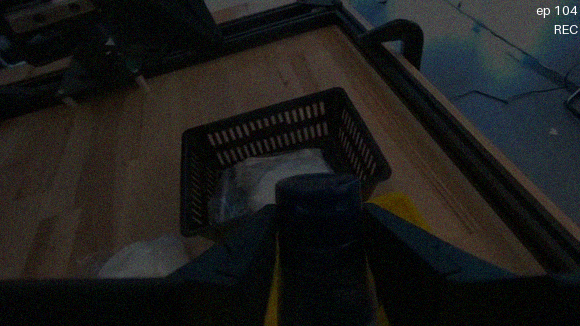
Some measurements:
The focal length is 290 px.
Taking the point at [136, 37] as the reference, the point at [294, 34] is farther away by 10.1 inches.
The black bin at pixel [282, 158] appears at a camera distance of 10.2 inches.
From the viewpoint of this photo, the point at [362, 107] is 13.1 inches away.
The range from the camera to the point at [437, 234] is 9.0 inches.
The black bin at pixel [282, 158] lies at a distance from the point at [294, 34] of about 11.1 inches.
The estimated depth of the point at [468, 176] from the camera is 10.0 inches.
